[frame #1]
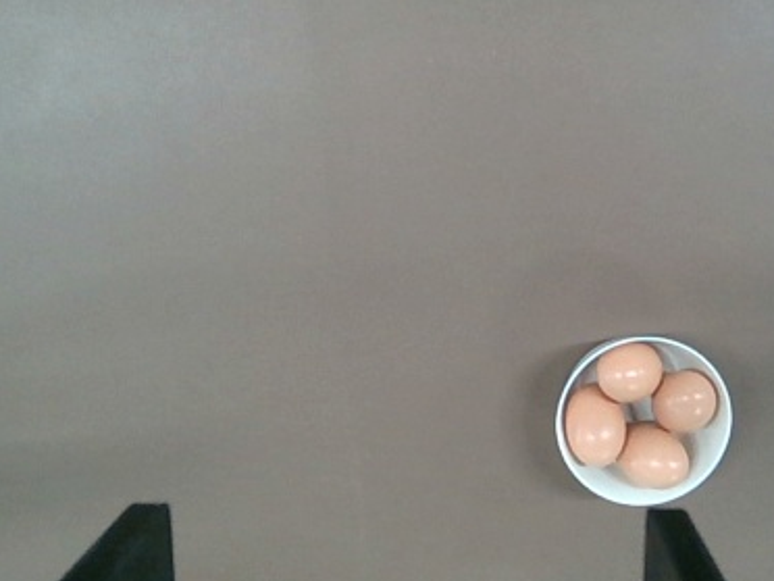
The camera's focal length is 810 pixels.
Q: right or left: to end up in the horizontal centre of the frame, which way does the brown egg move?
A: Left.
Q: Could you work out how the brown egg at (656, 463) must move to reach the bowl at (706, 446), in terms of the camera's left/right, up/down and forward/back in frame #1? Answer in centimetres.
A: Right: 3.7 centimetres, up: 0.7 centimetres, forward: 1.4 centimetres.
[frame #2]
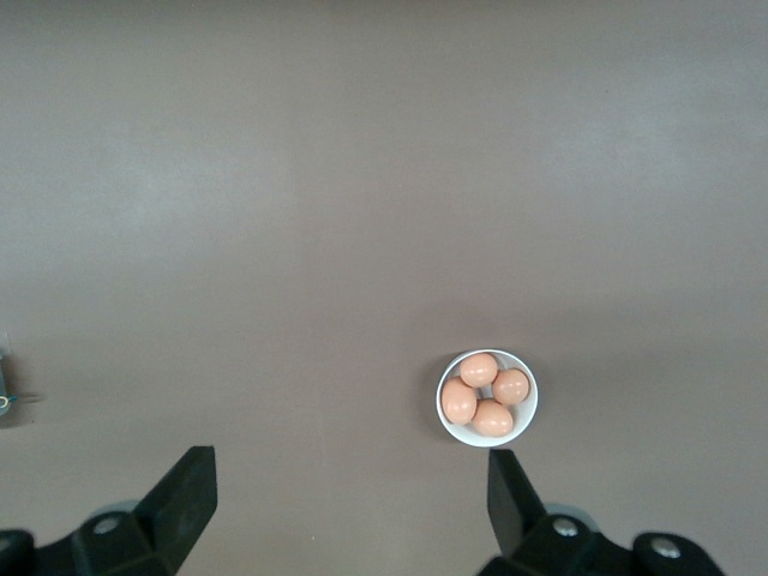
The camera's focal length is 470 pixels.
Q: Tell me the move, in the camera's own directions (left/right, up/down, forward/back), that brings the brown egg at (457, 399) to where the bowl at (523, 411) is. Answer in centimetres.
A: Right: 7.8 centimetres, down: 1.6 centimetres, forward: 0.7 centimetres.
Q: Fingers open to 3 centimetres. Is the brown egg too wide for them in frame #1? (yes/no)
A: Yes.
